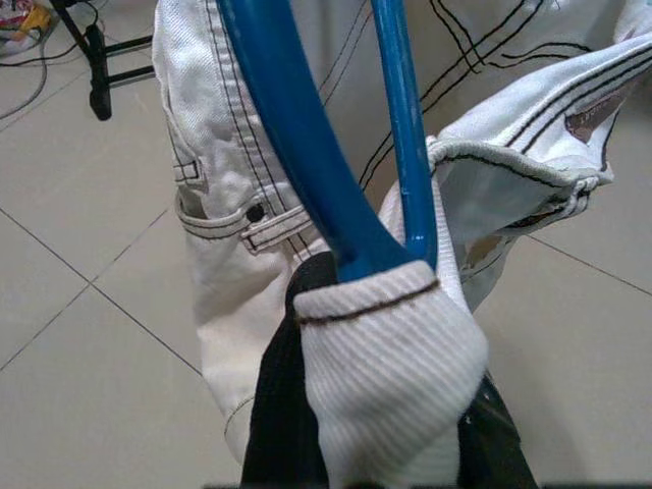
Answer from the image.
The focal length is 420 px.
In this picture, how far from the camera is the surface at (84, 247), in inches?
33.6

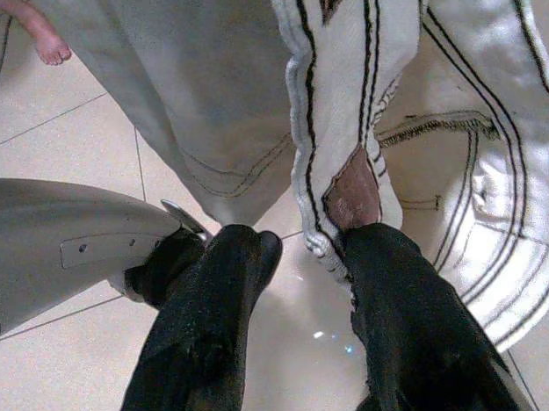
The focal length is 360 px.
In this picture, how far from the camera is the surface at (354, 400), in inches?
23.4

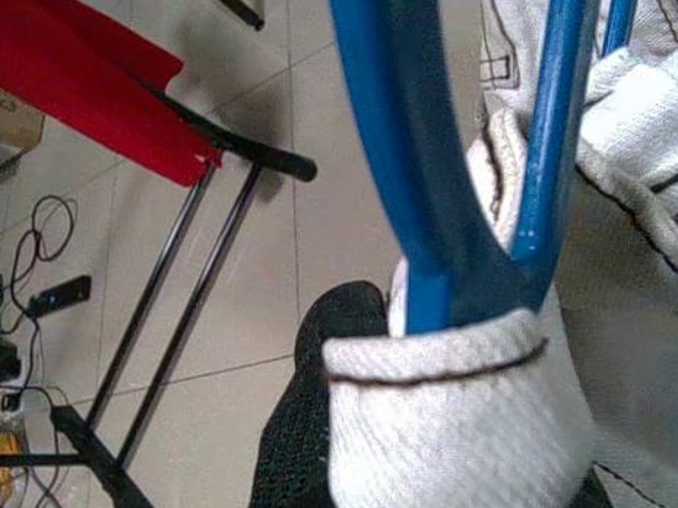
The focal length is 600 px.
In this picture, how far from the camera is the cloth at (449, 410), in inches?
2.3

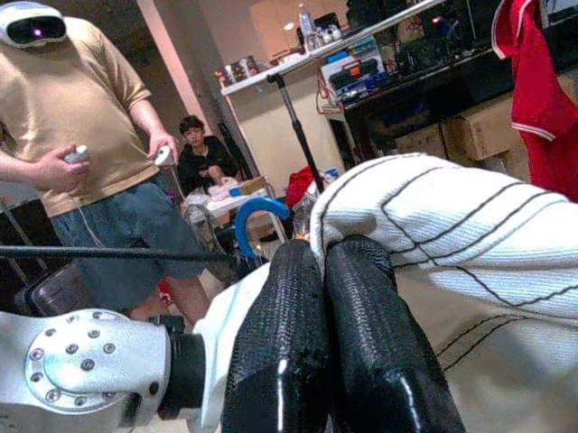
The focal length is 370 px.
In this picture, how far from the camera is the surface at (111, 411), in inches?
7.4

